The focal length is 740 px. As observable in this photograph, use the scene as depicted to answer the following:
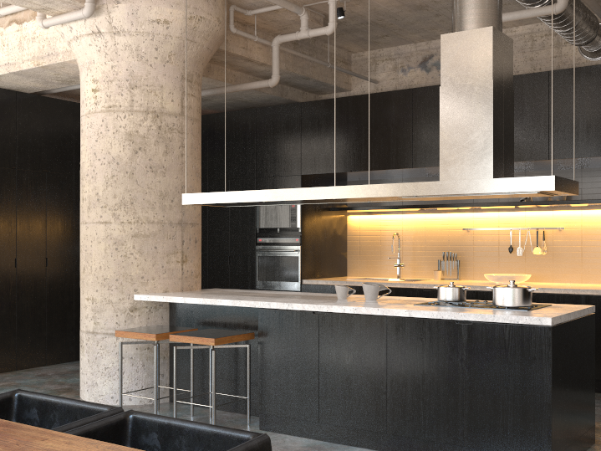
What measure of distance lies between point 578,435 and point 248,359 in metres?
2.42

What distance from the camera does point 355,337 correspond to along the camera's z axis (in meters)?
4.98

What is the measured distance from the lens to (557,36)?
7970 mm

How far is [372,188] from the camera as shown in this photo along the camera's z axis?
17.0 feet

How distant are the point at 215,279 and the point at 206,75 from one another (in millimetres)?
2668

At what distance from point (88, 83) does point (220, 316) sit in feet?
7.73

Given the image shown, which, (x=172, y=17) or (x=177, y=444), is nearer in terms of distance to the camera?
(x=177, y=444)

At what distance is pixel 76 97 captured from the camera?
30.4 feet

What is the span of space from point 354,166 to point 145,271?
9.40 feet

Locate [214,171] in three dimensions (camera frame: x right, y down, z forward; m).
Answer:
(-1.08, -0.69, 9.46)

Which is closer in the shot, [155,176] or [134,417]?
[134,417]

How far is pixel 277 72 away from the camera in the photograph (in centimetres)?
735

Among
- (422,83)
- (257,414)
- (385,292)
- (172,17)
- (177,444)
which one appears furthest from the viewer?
(422,83)

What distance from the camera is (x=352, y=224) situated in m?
9.44

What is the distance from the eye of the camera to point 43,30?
7022mm

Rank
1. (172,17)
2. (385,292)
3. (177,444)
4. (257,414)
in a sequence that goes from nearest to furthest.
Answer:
(177,444)
(257,414)
(172,17)
(385,292)

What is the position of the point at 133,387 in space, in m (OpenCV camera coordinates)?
(-1.42, 1.38, 6.36)

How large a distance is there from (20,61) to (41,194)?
172 centimetres

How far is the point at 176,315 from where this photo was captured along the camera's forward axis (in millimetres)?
6432

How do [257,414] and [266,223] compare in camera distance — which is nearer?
[257,414]

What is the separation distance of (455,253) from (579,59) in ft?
8.26

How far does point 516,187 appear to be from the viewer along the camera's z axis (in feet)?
15.0

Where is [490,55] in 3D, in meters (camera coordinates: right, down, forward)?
(1.23, -1.10, 4.77)
